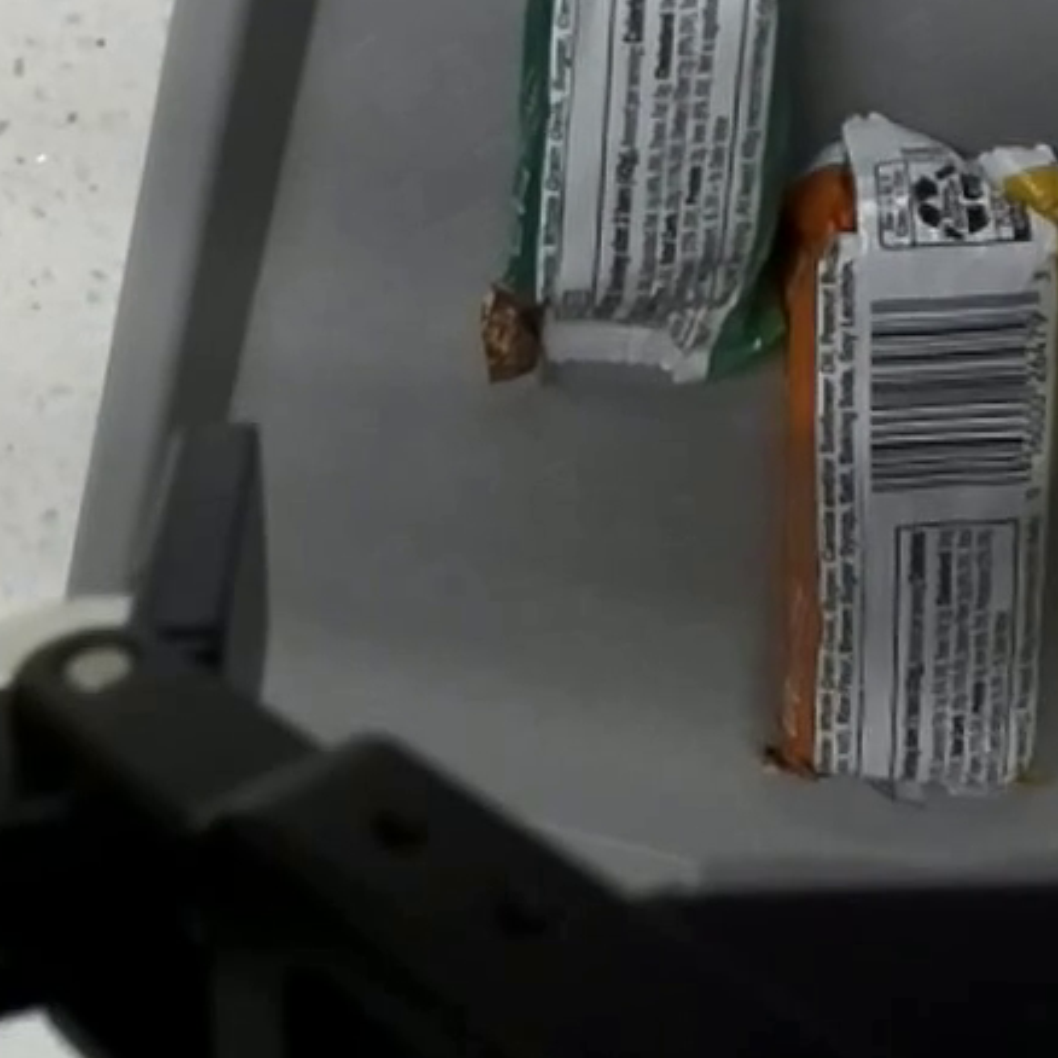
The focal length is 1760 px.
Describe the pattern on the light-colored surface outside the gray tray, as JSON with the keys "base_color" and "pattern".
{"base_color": "off-white", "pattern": "speckled"}
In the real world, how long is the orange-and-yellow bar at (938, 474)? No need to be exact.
Approximately 11 cm
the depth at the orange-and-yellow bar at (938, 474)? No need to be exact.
Approximately 27 cm
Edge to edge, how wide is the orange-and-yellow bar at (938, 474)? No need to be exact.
Approximately 4 cm
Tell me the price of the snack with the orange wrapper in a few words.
Can't tell from the photo.
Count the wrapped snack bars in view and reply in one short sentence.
There are two wrapped snack bars in view.
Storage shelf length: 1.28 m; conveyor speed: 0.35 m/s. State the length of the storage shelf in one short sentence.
The storage shelf is 1.28 m long.
